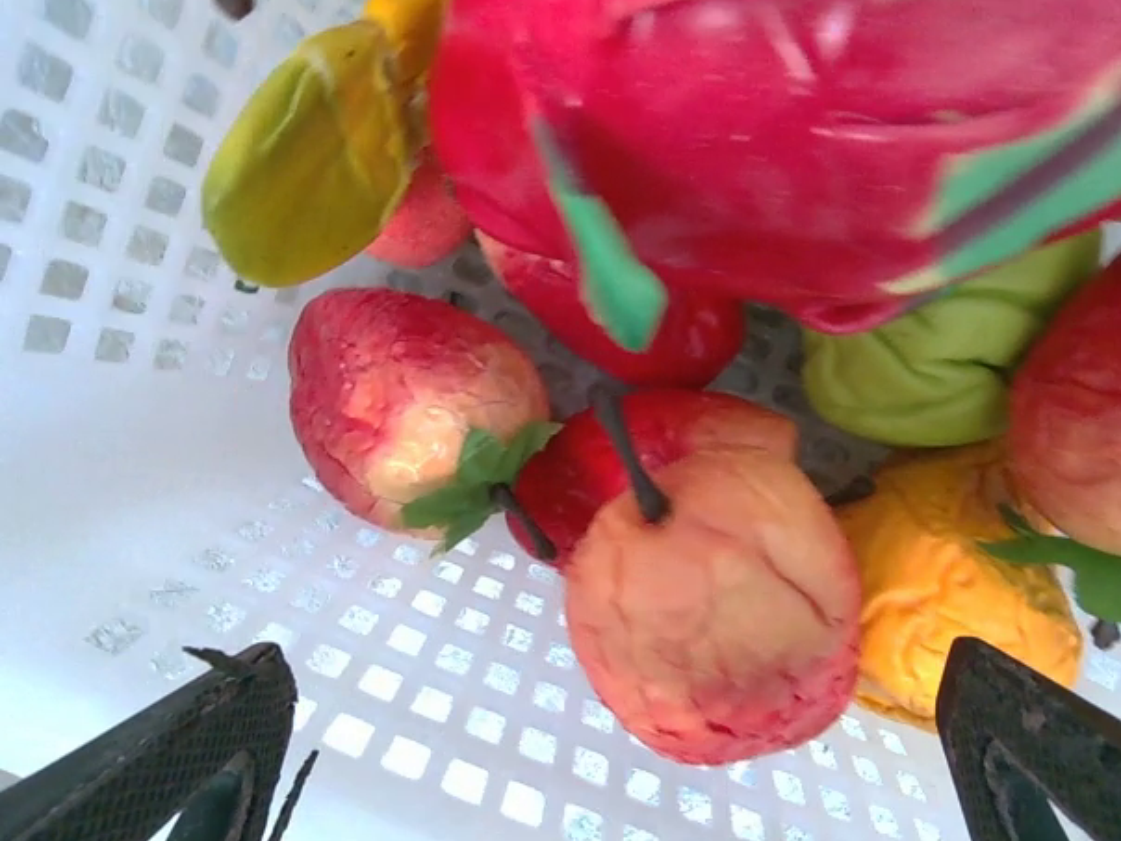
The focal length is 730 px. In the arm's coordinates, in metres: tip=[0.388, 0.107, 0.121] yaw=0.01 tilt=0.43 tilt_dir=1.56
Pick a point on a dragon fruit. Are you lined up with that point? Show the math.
Dragon fruit: at (819, 143)
Going straight down, the gripper lands at: (615, 649)
Offset right in the image ≈ 0.022 m
Offset up in the image ≈ 0.063 m
Image right, in the arm's axes = (cos(yaw), sin(yaw)) = (cos(0.01), sin(0.01)) = (1.000, 0.010)
Image up, in the arm's axes = (-sin(yaw), cos(yaw)) = (-0.010, 1.000)
Move = offset right · image right + offset up · image up = 0.022 · (1.000, 0.010) + 0.063 · (-0.010, 1.000) = (0.021, 0.063) m
Target = tip + move = (0.388, 0.107) + (0.021, 0.063) = (0.409, 0.170) m
Distance to move = √(0.021² + 0.063²) = 0.066 m
Lined up (within 0.02 m)? 0.066 ≥ 0.02, so no
